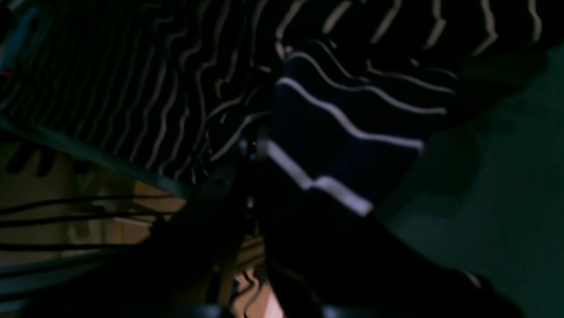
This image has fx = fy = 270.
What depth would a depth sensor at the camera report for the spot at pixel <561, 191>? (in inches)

The depth of the spot at pixel <561, 191> is 6.5 inches.

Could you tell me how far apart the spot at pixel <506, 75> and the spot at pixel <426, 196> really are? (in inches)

Taking depth into account, the spot at pixel <506, 75> and the spot at pixel <426, 196> are 3.8 inches apart.

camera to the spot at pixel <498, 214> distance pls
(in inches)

As far as I can tell, the spot at pixel <498, 214> is 6.9 inches from the camera.

